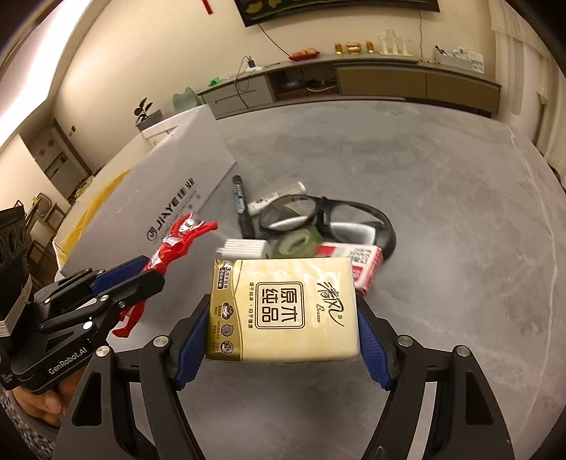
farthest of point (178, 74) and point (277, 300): Point (178, 74).
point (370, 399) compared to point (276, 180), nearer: Point (370, 399).
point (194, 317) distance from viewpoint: 9.0 cm.
